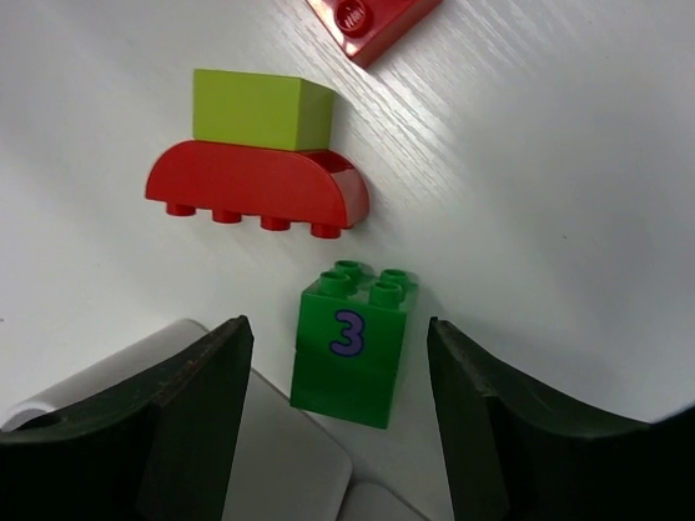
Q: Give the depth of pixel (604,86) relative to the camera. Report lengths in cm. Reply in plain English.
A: Pixel (604,86) lies at roughly 13.8 cm from the camera.
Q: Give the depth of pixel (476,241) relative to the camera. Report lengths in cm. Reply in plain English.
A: Pixel (476,241) lies at roughly 15.7 cm from the camera.
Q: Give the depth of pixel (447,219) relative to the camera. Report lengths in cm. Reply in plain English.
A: Pixel (447,219) lies at roughly 15.8 cm from the camera.
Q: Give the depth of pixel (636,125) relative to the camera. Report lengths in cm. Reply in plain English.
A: Pixel (636,125) lies at roughly 13.8 cm from the camera.
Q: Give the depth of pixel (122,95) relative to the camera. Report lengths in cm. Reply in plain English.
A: Pixel (122,95) lies at roughly 17.7 cm from the camera.
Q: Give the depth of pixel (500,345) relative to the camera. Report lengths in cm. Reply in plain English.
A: Pixel (500,345) lies at roughly 16.2 cm from the camera.
